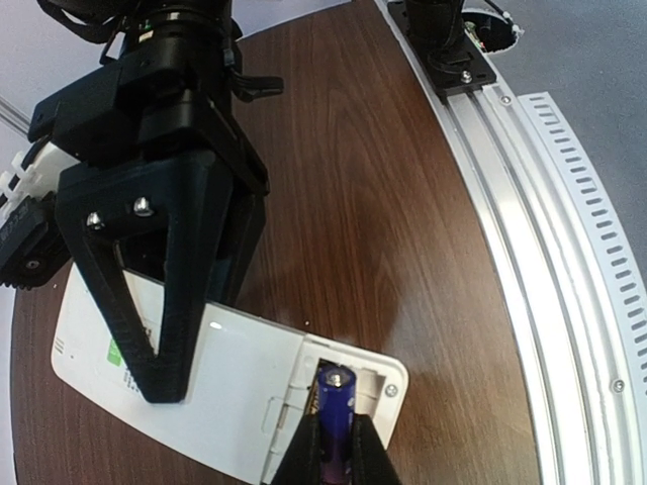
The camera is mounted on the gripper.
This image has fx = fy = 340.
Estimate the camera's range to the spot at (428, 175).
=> I'd say 287 millimeters.
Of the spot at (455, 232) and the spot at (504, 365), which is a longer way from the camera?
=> The farther one is the spot at (455, 232).
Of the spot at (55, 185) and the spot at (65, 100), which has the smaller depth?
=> The spot at (65, 100) is closer to the camera.
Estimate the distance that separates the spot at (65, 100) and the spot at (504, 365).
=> Around 284 millimeters.
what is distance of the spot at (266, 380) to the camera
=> Its depth is about 98 millimeters.
